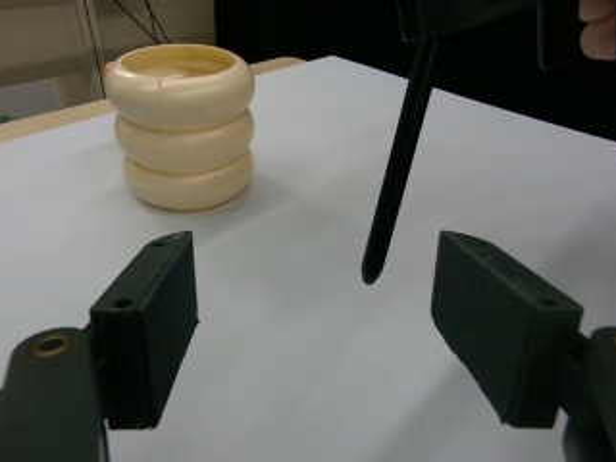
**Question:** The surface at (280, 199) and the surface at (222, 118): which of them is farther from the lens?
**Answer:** surface at (280, 199)

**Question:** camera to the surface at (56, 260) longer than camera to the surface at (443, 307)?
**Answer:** yes

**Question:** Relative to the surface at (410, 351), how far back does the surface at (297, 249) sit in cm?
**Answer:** 5.7

